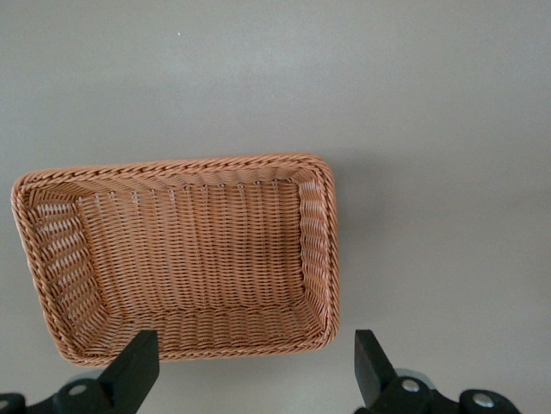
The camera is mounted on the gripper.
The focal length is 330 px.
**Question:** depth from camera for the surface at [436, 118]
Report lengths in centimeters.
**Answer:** 39.9

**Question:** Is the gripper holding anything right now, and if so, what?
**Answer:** No, nothing

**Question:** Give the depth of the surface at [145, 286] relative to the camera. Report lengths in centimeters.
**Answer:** 43.6

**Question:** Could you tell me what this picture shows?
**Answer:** An empty brown woven basket sits on a plain grey surface, with two black gripper fingers at the bottom edge of the view.

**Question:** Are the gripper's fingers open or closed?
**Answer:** Open

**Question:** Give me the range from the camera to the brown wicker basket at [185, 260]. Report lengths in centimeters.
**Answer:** 42.9

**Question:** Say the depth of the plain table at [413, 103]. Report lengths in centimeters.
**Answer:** 39.4

